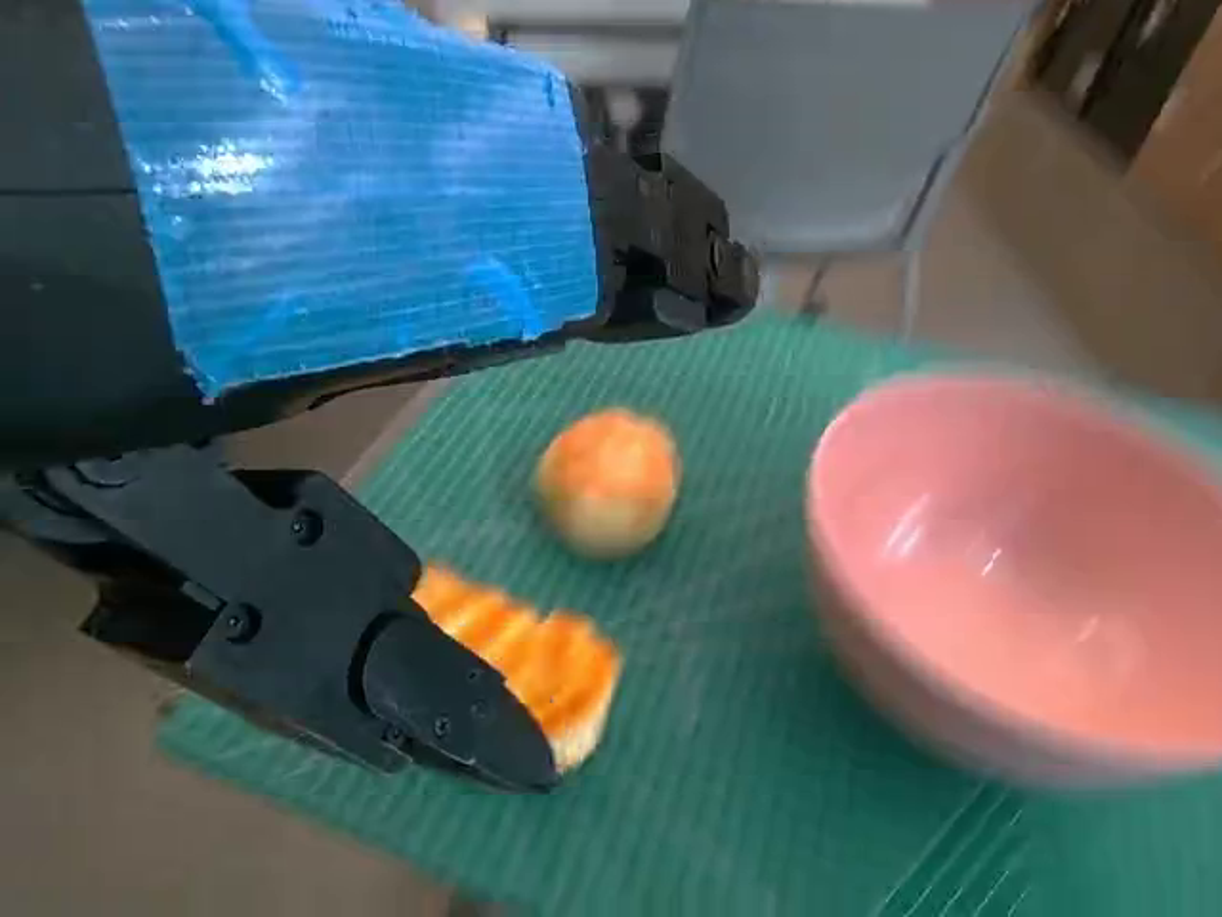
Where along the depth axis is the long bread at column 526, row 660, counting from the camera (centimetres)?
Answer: Approx. 30.3 centimetres.
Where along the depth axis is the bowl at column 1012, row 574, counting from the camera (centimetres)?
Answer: Approx. 38.6 centimetres.
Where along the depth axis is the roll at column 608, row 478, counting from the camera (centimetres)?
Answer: Approx. 37.3 centimetres.
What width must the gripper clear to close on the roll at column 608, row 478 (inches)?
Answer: Approx. 3.0 inches.
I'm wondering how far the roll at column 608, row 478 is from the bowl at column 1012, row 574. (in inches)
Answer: Approx. 8.5 inches.
